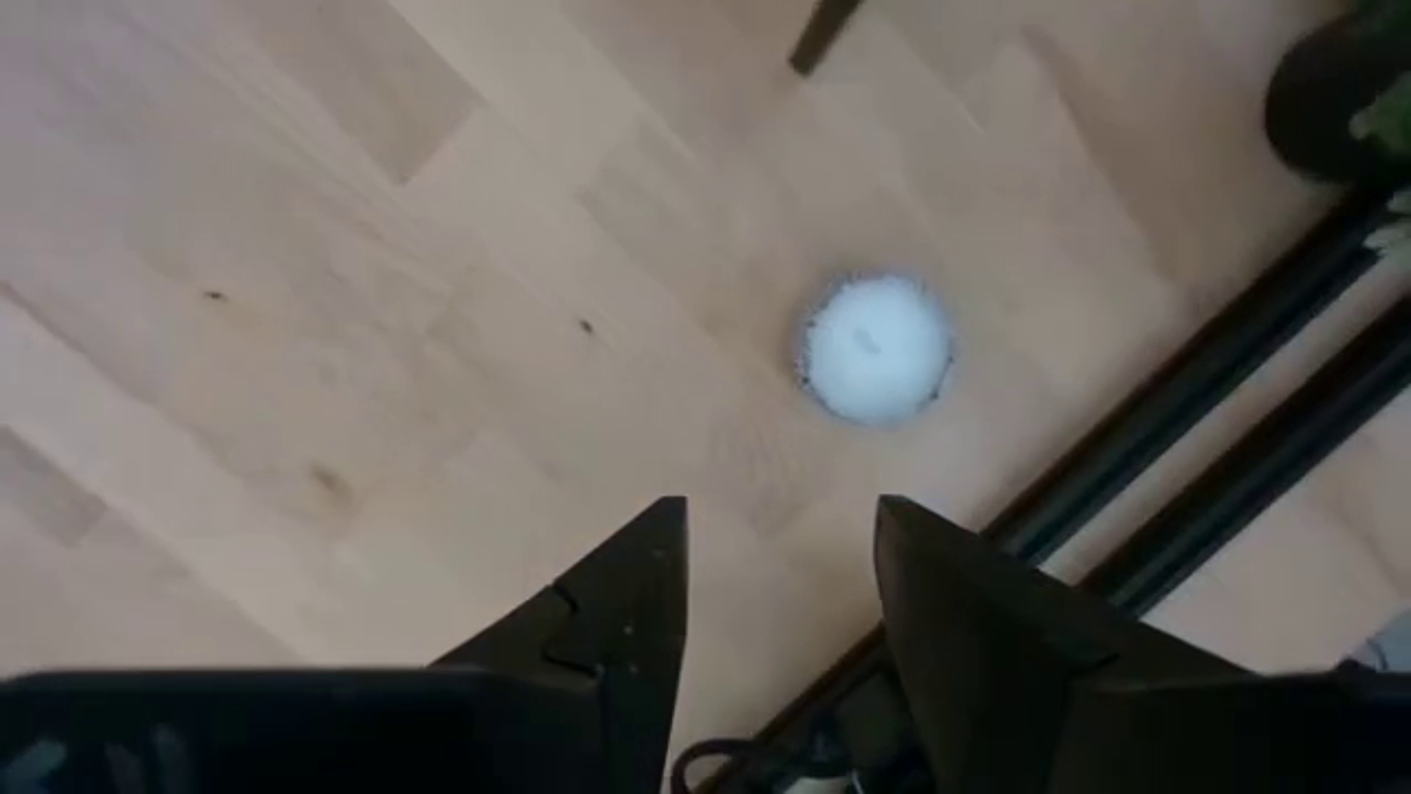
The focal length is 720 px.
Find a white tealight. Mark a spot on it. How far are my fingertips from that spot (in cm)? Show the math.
Where the fingertips would meet: pixel (779, 523), depth ≈ 10.9 cm
White tealight: pixel (874, 349), depth ≈ 27.8 cm
Ahead = object depth - fingertip depth = 27.8 - 10.9 = 16.9 cm
Right of the fingertips ≈ 5.3 cm
Down from the fingertips ≈ -3.9 cm
Total distance = √(ahead² + right² + down²) = √(16.9² + 5.3² + (-3.9)²) = 18.1 cm
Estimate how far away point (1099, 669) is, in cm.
5.8
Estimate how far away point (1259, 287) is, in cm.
31.5
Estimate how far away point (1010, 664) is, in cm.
6.7
